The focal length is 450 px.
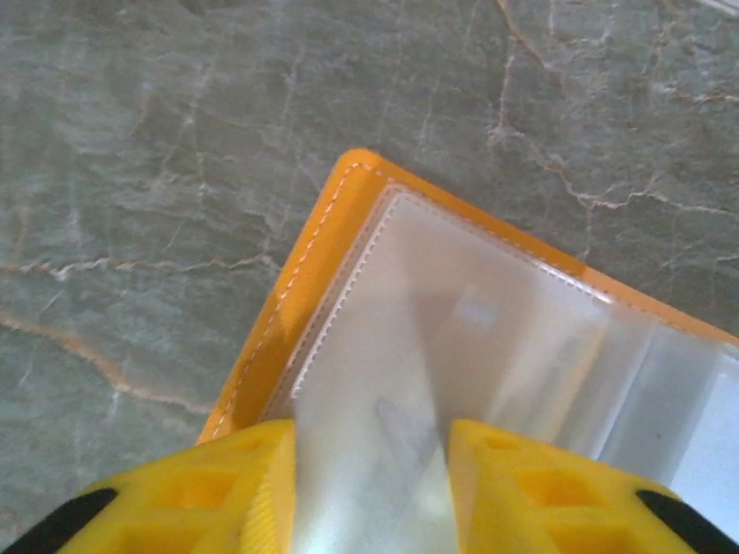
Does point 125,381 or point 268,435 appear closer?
point 268,435

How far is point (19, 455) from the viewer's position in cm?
10.3

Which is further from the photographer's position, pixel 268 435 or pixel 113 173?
pixel 113 173

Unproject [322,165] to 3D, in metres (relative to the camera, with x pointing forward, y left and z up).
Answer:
(0.106, 0.012, 0.025)

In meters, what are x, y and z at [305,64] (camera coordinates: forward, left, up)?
(0.109, 0.017, 0.051)

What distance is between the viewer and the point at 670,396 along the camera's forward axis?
0.10m

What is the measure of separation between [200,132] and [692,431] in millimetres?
128

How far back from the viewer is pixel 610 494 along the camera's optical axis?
0.208 ft

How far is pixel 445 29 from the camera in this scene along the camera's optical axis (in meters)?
0.11

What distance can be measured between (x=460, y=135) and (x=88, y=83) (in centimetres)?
9.2

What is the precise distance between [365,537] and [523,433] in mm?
40

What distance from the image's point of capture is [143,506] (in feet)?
0.20

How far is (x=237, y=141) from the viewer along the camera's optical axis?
4.24 inches

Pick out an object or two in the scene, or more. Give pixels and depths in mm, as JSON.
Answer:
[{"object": "card holder", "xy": [498, 346], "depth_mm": 97}]

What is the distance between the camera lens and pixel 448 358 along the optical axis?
0.10m

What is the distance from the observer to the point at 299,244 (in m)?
0.10
